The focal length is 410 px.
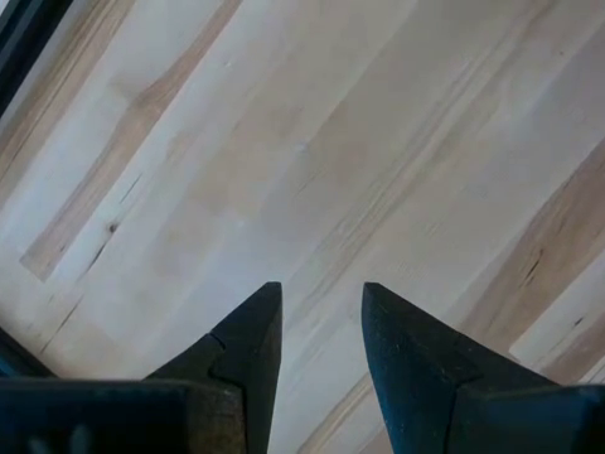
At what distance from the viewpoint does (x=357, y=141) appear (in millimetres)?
257

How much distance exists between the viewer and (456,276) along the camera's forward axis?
0.845 feet

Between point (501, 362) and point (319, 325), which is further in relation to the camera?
point (319, 325)

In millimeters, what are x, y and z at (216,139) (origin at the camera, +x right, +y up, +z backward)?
(-57, 57, -265)

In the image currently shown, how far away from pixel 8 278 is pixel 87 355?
0.267 ft

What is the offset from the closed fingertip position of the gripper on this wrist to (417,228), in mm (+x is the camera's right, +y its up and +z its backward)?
(65, 19, -148)

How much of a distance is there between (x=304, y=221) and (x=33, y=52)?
0.216 meters

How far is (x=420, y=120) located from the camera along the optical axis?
0.827 ft

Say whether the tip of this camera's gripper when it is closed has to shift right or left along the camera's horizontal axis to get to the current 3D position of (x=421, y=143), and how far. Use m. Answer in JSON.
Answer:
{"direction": "right", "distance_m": 0.066}

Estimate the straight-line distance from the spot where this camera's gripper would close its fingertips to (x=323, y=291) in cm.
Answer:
15.9

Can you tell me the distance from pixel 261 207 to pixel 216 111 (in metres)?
0.069

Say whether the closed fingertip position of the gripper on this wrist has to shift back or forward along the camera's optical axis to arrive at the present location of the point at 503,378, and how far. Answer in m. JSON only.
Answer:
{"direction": "back", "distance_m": 0.049}

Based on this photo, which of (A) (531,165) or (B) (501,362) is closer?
(B) (501,362)

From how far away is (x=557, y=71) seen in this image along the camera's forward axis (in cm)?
24.2

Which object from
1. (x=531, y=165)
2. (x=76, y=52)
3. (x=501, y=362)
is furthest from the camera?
(x=76, y=52)

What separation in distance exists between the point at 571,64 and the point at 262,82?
18.3 cm

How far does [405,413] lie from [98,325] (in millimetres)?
267

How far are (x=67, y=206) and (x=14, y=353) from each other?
11.6 cm

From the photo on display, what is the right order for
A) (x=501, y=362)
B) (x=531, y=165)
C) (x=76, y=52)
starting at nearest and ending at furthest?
(x=501, y=362), (x=531, y=165), (x=76, y=52)

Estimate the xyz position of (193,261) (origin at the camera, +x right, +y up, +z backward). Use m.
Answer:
(-0.074, -0.023, -0.274)

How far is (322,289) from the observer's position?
0.875 ft

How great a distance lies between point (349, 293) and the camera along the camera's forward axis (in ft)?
0.870

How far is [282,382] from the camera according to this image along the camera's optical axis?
27.4 centimetres

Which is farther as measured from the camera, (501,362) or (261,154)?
(261,154)

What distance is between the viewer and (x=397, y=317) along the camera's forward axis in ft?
0.274

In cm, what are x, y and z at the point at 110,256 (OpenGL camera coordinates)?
(-13.4, -2.1, -28.0)

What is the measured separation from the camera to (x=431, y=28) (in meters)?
0.247
